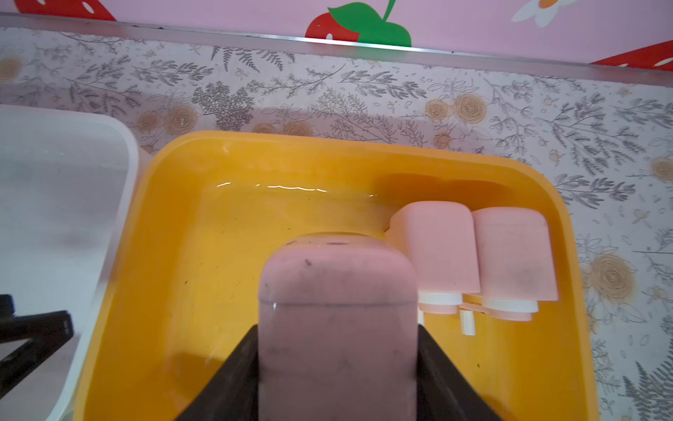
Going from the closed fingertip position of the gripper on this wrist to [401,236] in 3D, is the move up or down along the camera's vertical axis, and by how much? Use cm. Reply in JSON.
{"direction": "up", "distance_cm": 2.9}

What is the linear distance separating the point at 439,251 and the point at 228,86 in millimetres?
304

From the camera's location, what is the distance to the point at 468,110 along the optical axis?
11.40 inches

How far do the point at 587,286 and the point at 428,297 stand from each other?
20.8cm

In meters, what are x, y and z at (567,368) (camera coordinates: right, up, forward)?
(0.172, -0.110, 0.172)

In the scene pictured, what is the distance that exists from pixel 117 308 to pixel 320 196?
0.193m

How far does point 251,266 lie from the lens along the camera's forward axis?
0.818 feet

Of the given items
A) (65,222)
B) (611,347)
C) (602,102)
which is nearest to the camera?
(611,347)

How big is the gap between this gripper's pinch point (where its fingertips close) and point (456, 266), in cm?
11.5

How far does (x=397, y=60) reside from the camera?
1.017 ft

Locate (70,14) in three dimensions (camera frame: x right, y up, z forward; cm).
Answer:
(-39.1, 26.7, 35.1)

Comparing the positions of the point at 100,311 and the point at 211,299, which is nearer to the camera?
the point at 100,311

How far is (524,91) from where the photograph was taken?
29.4 cm

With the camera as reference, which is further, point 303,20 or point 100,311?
point 303,20

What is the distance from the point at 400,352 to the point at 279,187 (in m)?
0.218

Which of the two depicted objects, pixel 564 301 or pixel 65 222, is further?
pixel 65 222

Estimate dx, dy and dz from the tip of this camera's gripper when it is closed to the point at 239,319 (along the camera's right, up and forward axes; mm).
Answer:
(-94, -56, 143)

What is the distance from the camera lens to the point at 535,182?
19.2cm

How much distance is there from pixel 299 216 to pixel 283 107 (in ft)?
0.438

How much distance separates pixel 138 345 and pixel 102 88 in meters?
0.307

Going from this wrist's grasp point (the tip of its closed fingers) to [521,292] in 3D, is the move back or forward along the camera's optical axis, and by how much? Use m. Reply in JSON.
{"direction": "forward", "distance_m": 0.069}

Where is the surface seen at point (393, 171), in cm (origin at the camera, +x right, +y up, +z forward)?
(5.9, 3.1, 22.5)

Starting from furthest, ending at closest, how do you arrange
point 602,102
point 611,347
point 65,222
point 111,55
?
point 111,55 > point 602,102 > point 65,222 > point 611,347

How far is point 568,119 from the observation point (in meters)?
0.284

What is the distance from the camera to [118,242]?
0.623 ft

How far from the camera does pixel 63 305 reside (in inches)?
9.68

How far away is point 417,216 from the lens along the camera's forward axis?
17.9cm
